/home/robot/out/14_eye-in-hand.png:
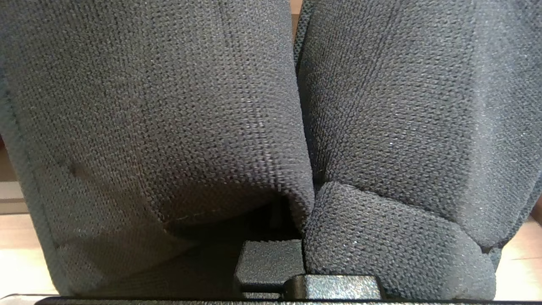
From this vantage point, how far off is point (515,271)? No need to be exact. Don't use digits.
Seventy-eight centimetres

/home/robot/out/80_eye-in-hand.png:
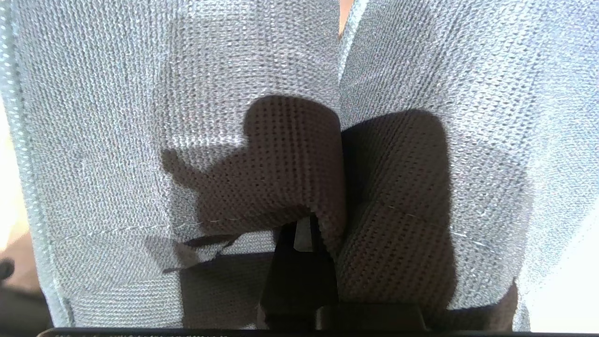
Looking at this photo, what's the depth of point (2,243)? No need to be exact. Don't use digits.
Fifty-five centimetres

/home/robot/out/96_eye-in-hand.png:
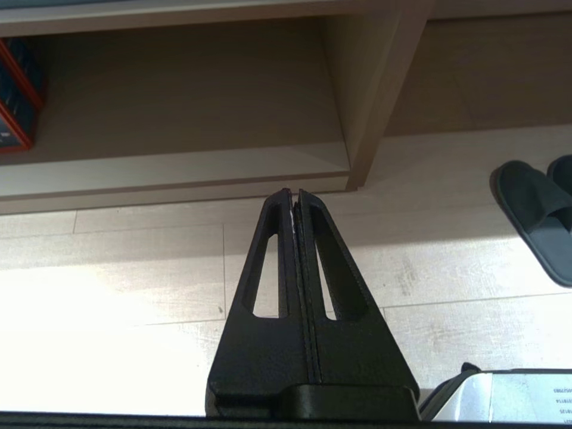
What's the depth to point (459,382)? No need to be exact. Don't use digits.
Forty-four centimetres

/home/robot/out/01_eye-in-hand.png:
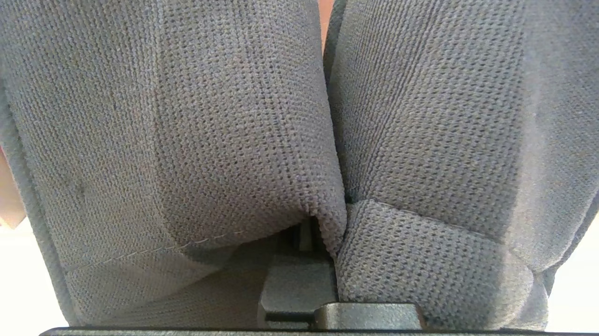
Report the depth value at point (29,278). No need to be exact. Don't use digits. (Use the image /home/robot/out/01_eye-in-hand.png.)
Seventy-seven centimetres

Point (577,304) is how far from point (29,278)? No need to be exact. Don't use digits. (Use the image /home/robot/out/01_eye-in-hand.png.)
One hundred forty-one centimetres

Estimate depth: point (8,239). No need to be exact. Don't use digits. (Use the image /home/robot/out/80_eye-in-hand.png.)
Fifty-five centimetres

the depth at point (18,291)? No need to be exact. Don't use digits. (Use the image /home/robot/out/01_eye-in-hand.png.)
Seventy-five centimetres

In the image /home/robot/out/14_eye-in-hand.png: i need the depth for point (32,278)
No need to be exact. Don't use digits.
Seventy-two centimetres

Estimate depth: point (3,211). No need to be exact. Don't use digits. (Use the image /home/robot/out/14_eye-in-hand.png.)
Eighty-five centimetres

